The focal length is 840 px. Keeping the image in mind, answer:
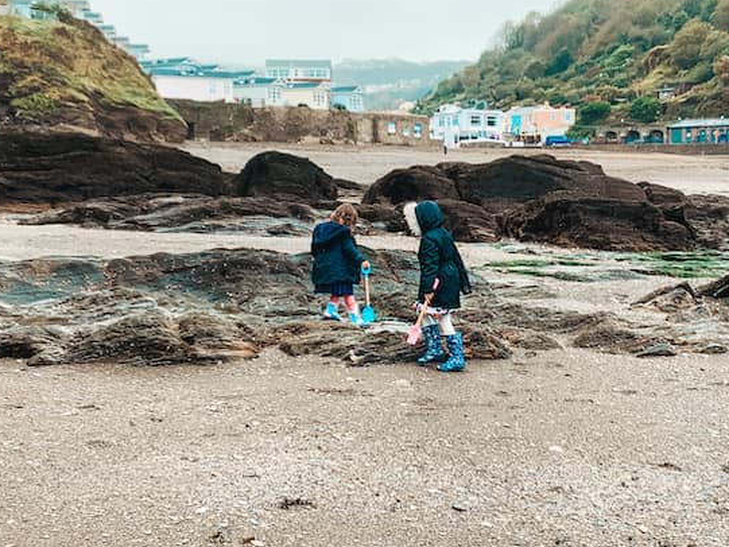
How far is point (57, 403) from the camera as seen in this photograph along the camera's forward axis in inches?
226

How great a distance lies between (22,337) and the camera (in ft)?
23.8

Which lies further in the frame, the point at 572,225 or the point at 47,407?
the point at 572,225

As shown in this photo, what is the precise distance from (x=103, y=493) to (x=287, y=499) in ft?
2.86

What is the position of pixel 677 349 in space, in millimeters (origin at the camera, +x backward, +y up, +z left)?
(-7723, -713, -2938)

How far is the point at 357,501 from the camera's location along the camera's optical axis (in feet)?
13.6

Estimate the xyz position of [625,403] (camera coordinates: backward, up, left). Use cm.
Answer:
(-600, -94, -189)

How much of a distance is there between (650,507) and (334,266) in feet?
17.1

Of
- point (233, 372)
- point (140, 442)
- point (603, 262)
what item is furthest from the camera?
point (603, 262)

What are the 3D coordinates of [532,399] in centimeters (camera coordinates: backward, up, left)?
(-611, -92, -124)

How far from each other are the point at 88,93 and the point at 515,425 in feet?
127

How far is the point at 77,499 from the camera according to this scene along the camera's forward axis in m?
4.07

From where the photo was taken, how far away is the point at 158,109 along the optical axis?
44203 millimetres

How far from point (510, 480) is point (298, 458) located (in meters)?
1.16

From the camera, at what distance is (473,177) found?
74.9ft

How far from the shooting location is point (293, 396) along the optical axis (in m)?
6.09

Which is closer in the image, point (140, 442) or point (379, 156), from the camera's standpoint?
point (140, 442)

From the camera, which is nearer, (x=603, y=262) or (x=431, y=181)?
(x=603, y=262)

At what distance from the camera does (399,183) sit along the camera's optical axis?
22140 millimetres

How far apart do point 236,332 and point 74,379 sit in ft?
5.51

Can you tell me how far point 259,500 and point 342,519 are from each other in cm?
44

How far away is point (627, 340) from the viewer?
8.10m

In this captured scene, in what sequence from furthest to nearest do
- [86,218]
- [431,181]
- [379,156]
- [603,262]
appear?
[379,156] → [431,181] → [86,218] → [603,262]
